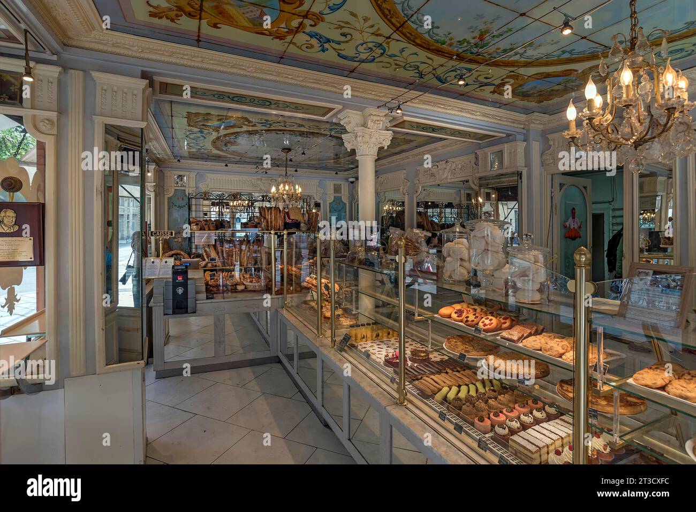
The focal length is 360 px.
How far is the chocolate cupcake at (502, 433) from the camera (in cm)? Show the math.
Edge pixels: (504, 424), (504, 446)
Actual size ~ 11.0 cm
Size in the image = 446 - 424 = 22 px
Distance = focal length * actual size / size in the image = 360 * 11.0 / 22 = 180.0 cm
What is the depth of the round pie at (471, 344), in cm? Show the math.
Edge pixels: (444, 339), (498, 350)
Actual size ~ 33.4 cm
Size in the image = sqrt((498 - 444)**2 + (350 - 339)**2) = 55 px
Distance = focal length * actual size / size in the image = 360 * 33.4 / 55 = 218.6 cm
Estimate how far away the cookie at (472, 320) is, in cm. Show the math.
Edge pixels: (478, 312), (466, 325)
Actual size ~ 10.5 cm
Size in the image = sqrt((478 - 466)**2 + (325 - 312)**2) = 18 px
Distance = focal length * actual size / size in the image = 360 * 10.5 / 18 = 210.0 cm
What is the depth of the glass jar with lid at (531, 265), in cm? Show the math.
Edge pixels: (529, 234), (525, 304)
Actual size ~ 34.8 cm
Size in the image = sqrt((529 - 525)**2 + (304 - 234)**2) = 70 px
Distance = focal length * actual size / size in the image = 360 * 34.8 / 70 = 179.0 cm
